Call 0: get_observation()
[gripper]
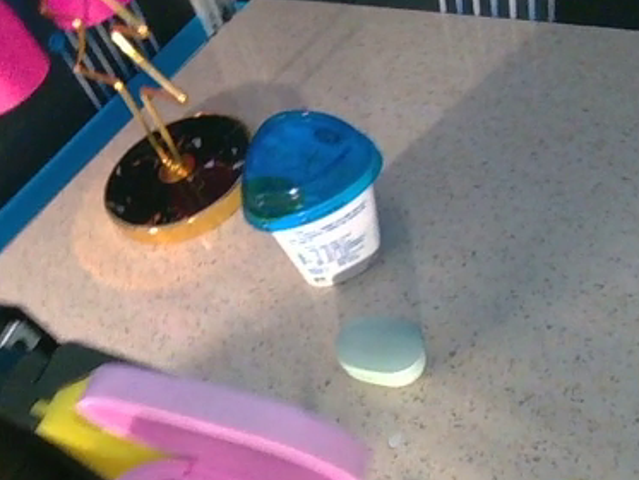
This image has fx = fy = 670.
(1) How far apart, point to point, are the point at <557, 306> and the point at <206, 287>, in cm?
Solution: about 26.7 cm
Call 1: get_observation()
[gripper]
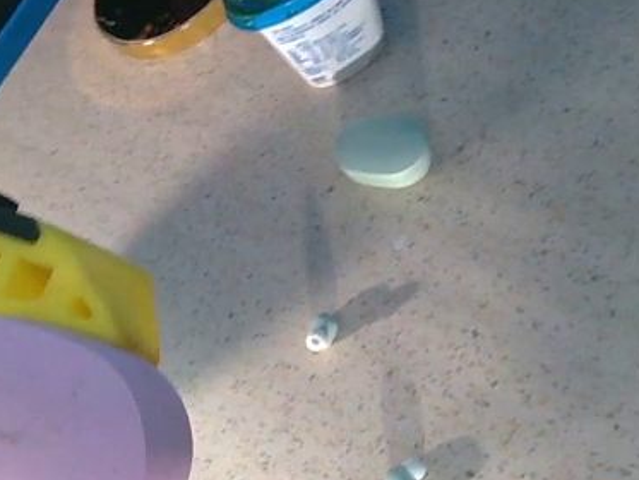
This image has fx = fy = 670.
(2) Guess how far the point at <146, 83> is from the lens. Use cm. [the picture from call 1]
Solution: about 56.1 cm
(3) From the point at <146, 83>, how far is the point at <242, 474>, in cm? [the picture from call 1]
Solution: about 33.6 cm
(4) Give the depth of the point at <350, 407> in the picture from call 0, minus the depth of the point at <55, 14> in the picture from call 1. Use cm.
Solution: -21.4 cm
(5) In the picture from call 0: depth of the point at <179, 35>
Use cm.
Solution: about 86.2 cm
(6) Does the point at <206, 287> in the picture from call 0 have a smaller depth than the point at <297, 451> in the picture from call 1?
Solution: nope
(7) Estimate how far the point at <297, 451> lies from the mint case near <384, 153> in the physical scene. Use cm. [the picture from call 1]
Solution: about 18.4 cm
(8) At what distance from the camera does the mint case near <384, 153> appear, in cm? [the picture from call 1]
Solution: about 41.2 cm
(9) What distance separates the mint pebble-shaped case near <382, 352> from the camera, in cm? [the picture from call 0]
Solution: about 43.3 cm
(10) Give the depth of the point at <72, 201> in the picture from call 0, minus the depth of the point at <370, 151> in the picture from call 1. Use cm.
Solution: 26.4 cm
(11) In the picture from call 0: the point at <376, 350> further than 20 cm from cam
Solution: yep
